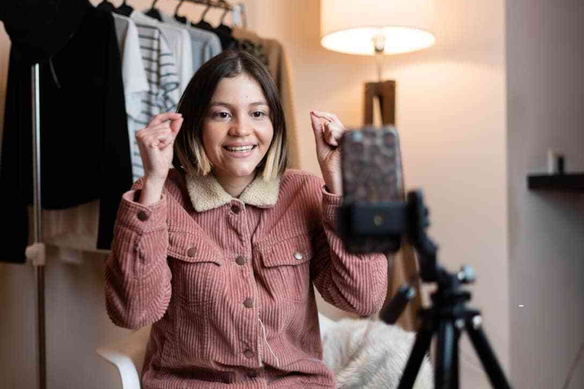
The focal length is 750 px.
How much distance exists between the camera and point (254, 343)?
4.05 feet

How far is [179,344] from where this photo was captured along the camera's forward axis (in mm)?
1280

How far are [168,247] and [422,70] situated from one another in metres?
1.46

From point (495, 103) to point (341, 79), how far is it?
1.88ft

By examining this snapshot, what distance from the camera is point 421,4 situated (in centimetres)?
219

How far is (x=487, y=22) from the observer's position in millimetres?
2335

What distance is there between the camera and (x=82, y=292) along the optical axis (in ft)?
7.70

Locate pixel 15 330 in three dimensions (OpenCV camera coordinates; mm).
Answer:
(-815, 400, 2206)

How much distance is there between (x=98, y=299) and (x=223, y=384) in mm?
1231

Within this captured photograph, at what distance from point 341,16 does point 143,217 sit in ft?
4.15

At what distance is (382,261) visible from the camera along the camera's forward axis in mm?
1281

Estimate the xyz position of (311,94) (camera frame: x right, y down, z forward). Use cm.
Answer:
(7, -36, 269)

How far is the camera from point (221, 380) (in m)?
1.27

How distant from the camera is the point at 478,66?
2.35 m

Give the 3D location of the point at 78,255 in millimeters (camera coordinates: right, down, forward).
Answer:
(-615, 175, 2160)

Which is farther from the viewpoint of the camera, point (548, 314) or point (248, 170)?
point (548, 314)

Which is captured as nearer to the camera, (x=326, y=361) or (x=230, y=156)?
(x=230, y=156)

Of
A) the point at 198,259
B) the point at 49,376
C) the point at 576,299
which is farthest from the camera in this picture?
the point at 576,299

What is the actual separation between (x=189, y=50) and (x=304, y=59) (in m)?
0.70

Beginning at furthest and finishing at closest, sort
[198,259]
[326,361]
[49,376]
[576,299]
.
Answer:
[576,299], [49,376], [326,361], [198,259]

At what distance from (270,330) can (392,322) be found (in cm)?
62

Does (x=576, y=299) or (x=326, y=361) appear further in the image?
(x=576, y=299)

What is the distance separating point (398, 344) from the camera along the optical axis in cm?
172
